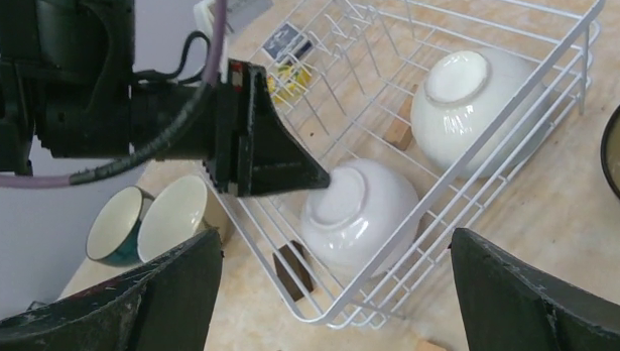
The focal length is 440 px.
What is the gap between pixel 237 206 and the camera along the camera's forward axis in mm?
579

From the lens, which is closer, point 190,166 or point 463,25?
point 463,25

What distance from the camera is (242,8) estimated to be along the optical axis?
1.015ft

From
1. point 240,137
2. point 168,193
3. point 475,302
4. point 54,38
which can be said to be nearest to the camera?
point 475,302

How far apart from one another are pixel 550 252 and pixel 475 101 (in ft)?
0.425

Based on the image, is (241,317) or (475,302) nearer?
(475,302)

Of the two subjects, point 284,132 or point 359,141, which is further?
point 359,141

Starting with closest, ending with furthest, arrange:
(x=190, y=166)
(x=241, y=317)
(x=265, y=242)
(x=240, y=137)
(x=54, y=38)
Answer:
(x=54, y=38) → (x=240, y=137) → (x=241, y=317) → (x=265, y=242) → (x=190, y=166)

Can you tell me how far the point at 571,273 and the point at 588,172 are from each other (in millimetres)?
85

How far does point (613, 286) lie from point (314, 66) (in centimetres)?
47.1

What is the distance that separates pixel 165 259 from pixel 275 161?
9.45 inches

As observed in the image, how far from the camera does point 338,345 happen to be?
1.276ft

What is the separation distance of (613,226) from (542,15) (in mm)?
245

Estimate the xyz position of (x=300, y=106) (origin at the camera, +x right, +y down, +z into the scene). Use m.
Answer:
(-0.011, -0.095, 0.605)

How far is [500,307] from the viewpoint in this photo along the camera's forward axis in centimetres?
10.0

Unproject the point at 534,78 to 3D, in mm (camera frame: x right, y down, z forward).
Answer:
(145, -63, 269)

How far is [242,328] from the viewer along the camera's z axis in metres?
0.468

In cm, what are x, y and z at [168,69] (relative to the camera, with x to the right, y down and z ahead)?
(-26.0, -19.7, 83.4)

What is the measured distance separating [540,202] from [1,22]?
382 mm

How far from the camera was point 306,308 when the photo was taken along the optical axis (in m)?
0.430

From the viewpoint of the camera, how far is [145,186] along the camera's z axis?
0.755m

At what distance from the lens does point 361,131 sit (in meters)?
0.509

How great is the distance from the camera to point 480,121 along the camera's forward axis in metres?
0.325
